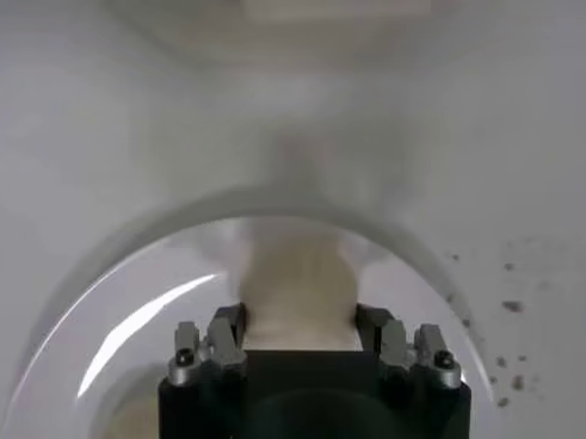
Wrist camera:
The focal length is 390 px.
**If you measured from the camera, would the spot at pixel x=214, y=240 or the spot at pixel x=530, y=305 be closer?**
spot at pixel x=214, y=240

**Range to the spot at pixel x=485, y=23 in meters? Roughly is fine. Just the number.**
0.31

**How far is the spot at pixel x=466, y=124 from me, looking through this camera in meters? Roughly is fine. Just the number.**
0.30

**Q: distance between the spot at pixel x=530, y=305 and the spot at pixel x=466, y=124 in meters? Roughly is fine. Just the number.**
0.15

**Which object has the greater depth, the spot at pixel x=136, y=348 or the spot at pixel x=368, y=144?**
spot at pixel x=368, y=144

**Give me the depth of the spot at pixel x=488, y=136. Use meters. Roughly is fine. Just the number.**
0.30

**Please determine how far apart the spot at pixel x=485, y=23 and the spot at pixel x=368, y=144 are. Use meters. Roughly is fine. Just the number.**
0.14

